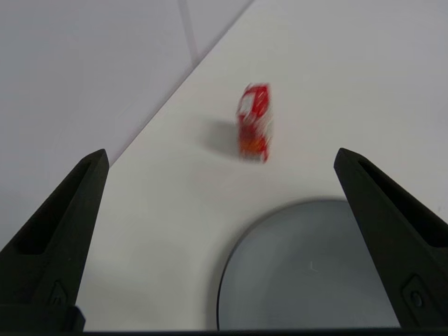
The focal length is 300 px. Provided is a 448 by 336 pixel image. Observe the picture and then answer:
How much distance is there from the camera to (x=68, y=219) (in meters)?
0.08

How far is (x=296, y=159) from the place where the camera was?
392 mm

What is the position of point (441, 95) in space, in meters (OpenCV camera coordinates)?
(0.290, -0.096, 0.421)

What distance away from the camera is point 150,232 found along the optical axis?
0.36 m

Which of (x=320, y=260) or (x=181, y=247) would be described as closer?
(x=320, y=260)

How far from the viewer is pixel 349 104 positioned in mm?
434

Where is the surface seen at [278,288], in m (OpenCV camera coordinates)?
(0.053, 0.119, 0.300)

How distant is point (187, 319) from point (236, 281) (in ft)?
0.21

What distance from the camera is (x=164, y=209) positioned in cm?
37.4

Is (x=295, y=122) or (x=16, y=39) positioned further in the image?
(x=295, y=122)

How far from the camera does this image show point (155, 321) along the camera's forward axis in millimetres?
300

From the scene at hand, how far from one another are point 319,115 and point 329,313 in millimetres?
257

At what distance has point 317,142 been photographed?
404 millimetres

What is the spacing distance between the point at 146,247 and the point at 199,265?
6.8 cm

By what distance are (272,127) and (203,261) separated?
20.6cm

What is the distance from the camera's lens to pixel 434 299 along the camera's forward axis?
0.240 feet

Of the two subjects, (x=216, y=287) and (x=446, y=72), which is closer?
(x=216, y=287)

